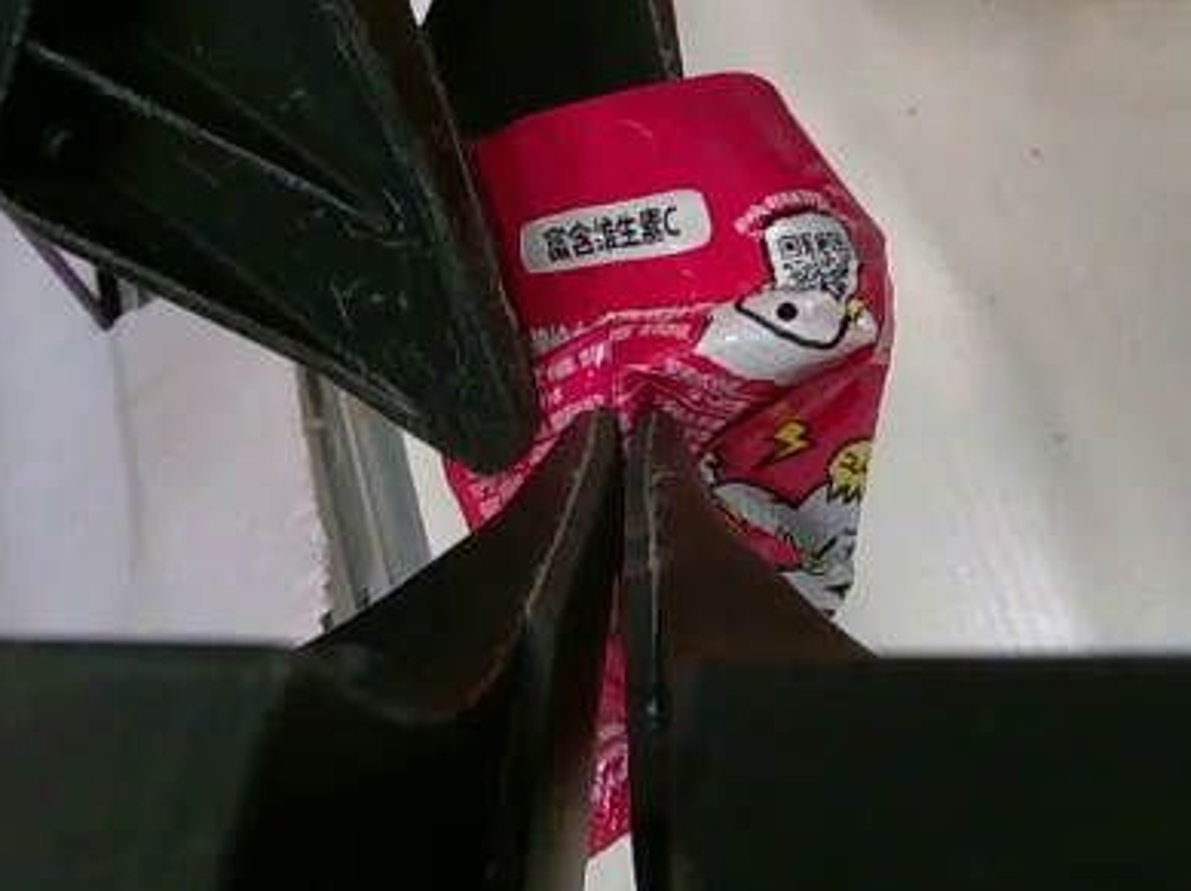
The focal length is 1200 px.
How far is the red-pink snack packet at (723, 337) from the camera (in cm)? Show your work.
True size ≈ 4.9 cm
Opposite edges: (524, 322), (890, 350)
Size in the image = √((890 - 524)² + (350 - 322)²) = 367 px
Depth = focal length × true size / size in the image = 1200 × 4.9 / 367 = 16.0 cm
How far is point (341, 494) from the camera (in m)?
0.423
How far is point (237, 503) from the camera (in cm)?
44.2
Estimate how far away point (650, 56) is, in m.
0.209
